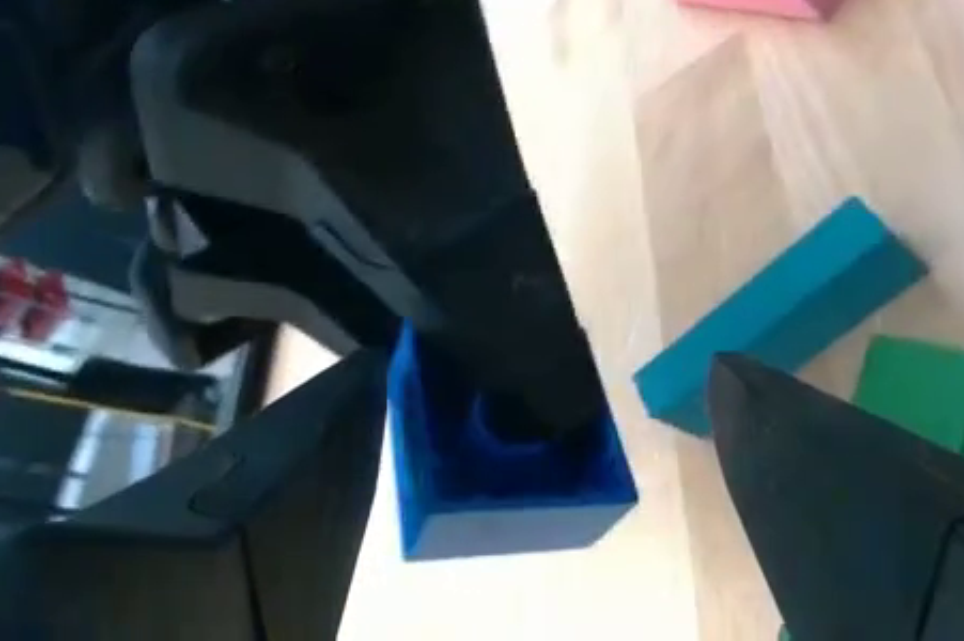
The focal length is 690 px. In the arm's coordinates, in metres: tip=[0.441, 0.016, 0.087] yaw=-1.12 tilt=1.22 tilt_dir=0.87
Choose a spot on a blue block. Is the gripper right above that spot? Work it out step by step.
Blue block: pixel (501, 466)
Where the gripper would land: (559, 383)
Error right in the image: about -0.007 m
Error up in the image: about -0.012 m
Image right, in the arm's axes = (cos(yaw), sin(yaw)) = (cos(-1.12), sin(-1.12)) = (0.436, -0.900)
Image up, in the arm's axes = (-sin(yaw), cos(yaw)) = (0.900, 0.436)
Move = error right * image right + error up * image up = -0.007 * (0.436, -0.900) + (-0.012) * (0.900, 0.436) = (-0.014, 0.001) m
Goal = tip + move = (0.441, 0.016) + (-0.014, 0.001) = (0.427, 0.017) m
Distance to move = sqrt((-0.014)^2 + 0.001^2) = 0.014 m
Lined up (within 0.02 m)? 0.014 < 0.02, so yes
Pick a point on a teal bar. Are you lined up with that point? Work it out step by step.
Teal bar: pixel (779, 308)
Where the gripper would land: (559, 383)
Error right in the image: about 0.011 m
Error up in the image: about 0.040 m
Image right, in the arm's axes = (cos(yaw), sin(yaw)) = (cos(-1.12), sin(-1.12)) = (0.436, -0.900)
Image up, in the arm's axes = (-sin(yaw), cos(yaw)) = (0.900, 0.436)
Move = error right * image right + error up * image up = 0.011 * (0.436, -0.900) + 0.040 * (0.900, 0.436) = (0.041, 0.008) m
Goal = tip + move = (0.441, 0.016) + (0.041, 0.008) = (0.482, 0.024) m
Distance to move = sqrt(0.041^2 + 0.008^2) = 0.042 m
Lined up (within 0.02 m)? 0.042 >= 0.02, so no
